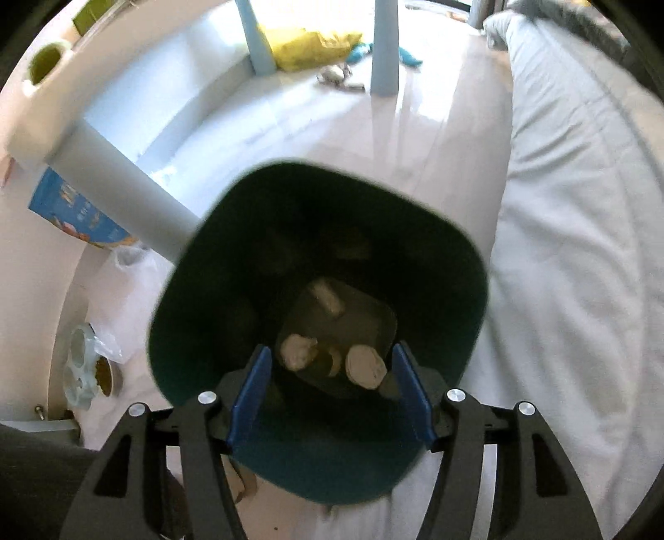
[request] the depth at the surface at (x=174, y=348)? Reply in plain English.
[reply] It's 184 mm away.
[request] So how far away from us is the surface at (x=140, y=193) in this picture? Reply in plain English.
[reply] Around 171 mm.
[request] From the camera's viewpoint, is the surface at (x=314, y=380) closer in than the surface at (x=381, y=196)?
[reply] No
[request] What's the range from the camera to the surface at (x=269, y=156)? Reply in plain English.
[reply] Approximately 553 mm.
